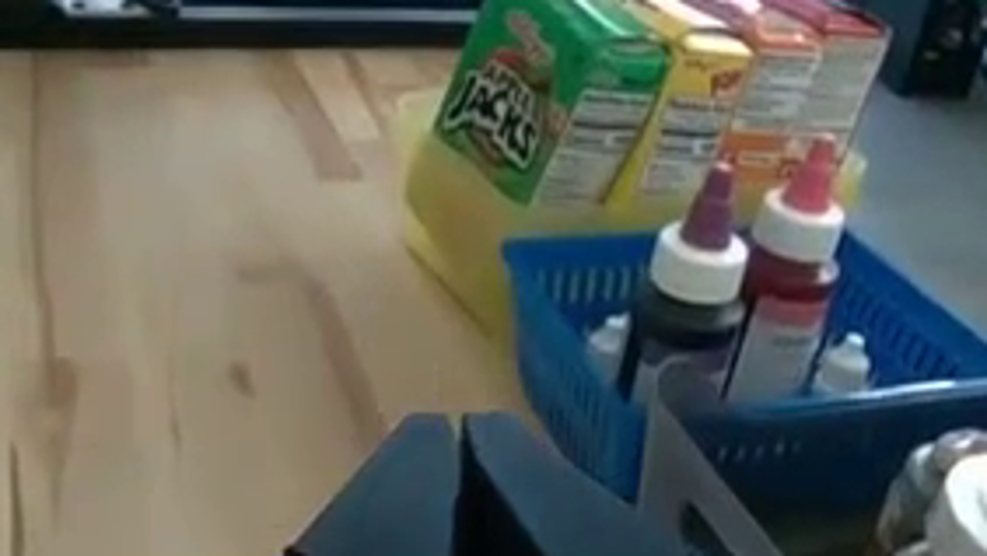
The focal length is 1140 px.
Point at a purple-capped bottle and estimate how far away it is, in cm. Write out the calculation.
Pixel: (684, 323)
Edges: (649, 273), (740, 298)
Apparent span = sqrt((740 - 649)^2 + (298 - 273)^2) = 94 px
Actual span ≈ 2.8 cm
Depth = focal length * actual span / apparent span = 1140 * 2.8 / 94 = 34.0 cm
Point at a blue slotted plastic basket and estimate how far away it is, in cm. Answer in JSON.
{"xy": [810, 456], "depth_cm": 35.9}
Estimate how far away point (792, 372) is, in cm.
39.4
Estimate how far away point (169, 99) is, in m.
0.667
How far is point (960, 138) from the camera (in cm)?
318.8
